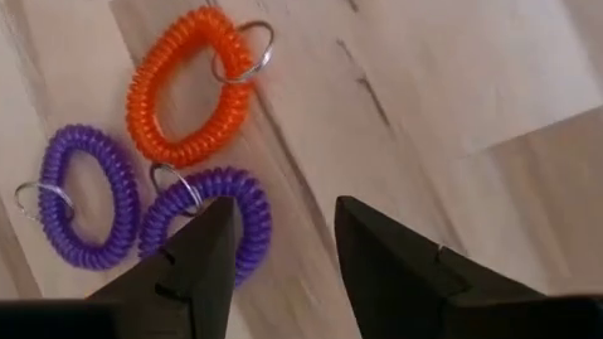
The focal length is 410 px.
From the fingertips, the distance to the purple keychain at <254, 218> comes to 4 cm.
